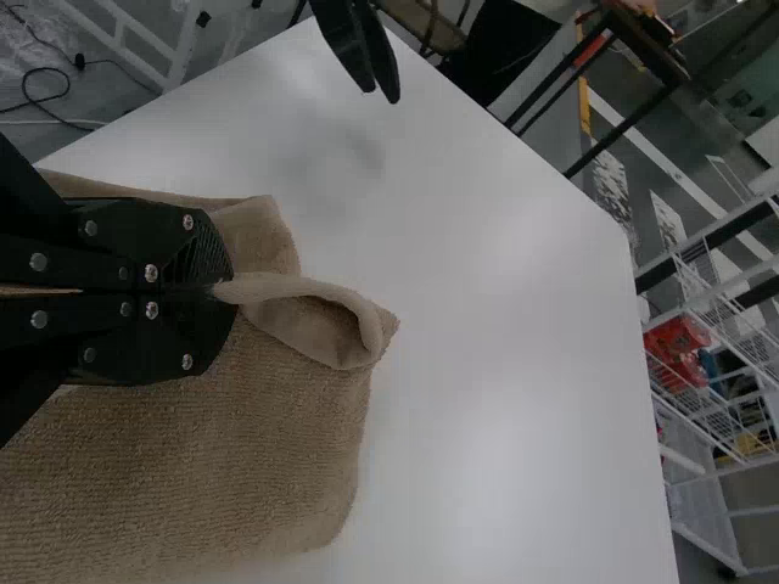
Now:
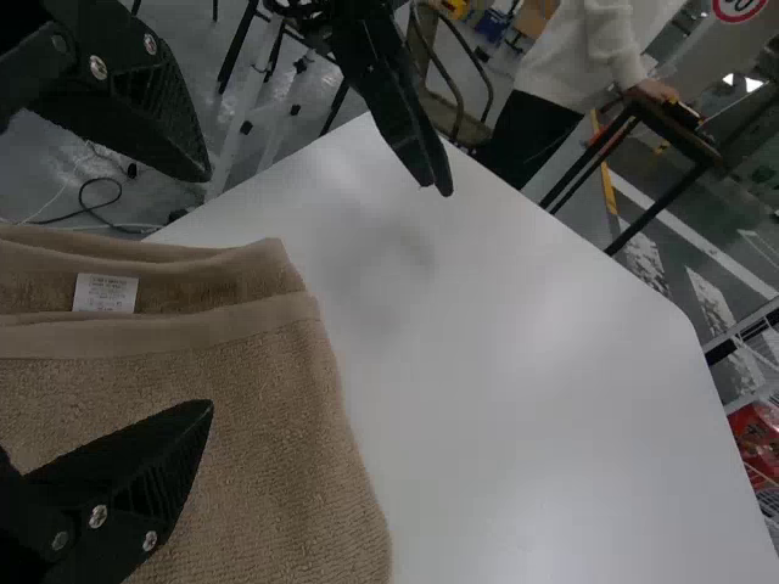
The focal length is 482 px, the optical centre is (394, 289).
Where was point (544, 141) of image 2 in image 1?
[518, 51]
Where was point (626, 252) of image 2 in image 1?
[594, 172]
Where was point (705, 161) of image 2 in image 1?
[672, 80]
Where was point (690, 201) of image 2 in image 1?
[666, 123]
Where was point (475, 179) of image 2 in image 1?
[432, 87]
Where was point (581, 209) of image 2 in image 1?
[550, 127]
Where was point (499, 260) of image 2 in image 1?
[447, 168]
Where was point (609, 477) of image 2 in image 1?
[522, 359]
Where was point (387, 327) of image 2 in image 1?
[333, 223]
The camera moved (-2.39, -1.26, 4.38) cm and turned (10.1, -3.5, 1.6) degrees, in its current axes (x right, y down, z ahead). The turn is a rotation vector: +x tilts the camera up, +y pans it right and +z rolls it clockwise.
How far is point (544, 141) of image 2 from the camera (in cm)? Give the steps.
Match in image 1: (518, 51)
Lens distortion: small
With the camera's turn undone = (518, 51) rotated by (-10.1, 3.5, -1.6) degrees = (535, 143)
Shift in x = 535 - 544 = -9 px, too small to triangulate
Depth by eye ≈ 192.7 cm
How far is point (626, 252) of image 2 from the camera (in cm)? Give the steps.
Match in image 1: (594, 172)
Lens distortion: small
With the camera's turn undone = (594, 172) rotated by (-10.1, 3.5, -1.6) degrees = (621, 251)
Shift in x = 621 - 626 = -5 px, too small to triangulate
Depth by eye ≈ 363.5 cm
